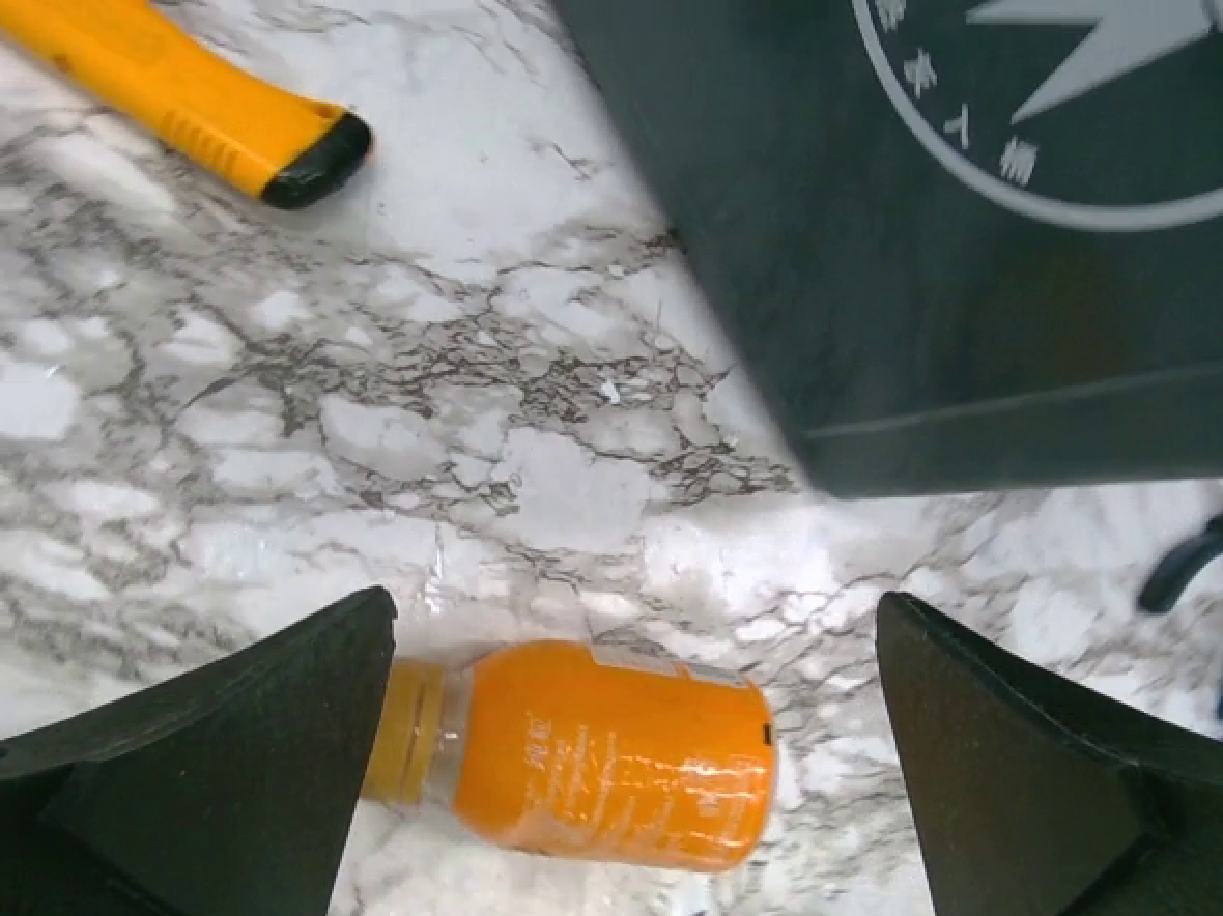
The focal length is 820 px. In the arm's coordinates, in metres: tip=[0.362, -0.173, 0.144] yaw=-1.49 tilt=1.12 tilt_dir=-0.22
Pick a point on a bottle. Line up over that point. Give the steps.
Bottle: pixel (583, 751)
Spot straight below the gripper: (436, 621)
Gap right in the picture ~ 0.024 m
Gap up in the picture ~ -0.035 m
Picture right, in the arm's axes = (cos(yaw), sin(yaw)) = (cos(-1.49), sin(-1.49)) = (0.081, -0.997)
Picture up, in the arm's axes = (-sin(yaw), cos(yaw)) = (0.997, 0.081)
Move = gap right * picture right + gap up * picture up = 0.024 * (0.081, -0.997) + (-0.035) * (0.997, 0.081) = (-0.033, -0.027) m
New position = tip + move = (0.362, -0.173) + (-0.033, -0.027) = (0.329, -0.200) m
Length of the move = sqrt((-0.033)**2 + (-0.027)**2) = 0.043 m
Lined up to begin with (within 0.02 m)? 0.043 >= 0.02, so no
